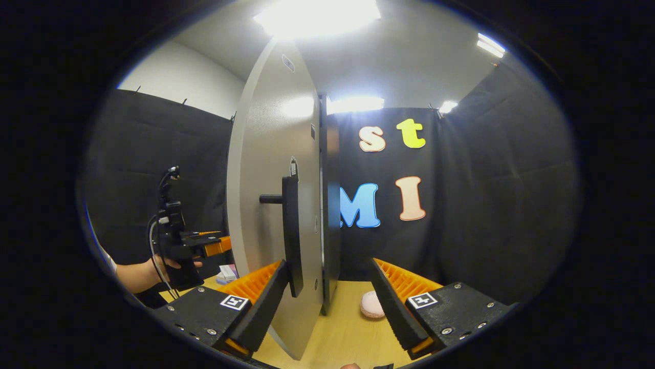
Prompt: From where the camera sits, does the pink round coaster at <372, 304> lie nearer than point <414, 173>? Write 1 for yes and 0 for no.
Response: 1

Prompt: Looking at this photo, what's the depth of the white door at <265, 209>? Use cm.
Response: Somewhere near 14.7 centimetres.

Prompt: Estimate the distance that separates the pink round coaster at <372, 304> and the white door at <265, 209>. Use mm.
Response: Just about 573 millimetres.

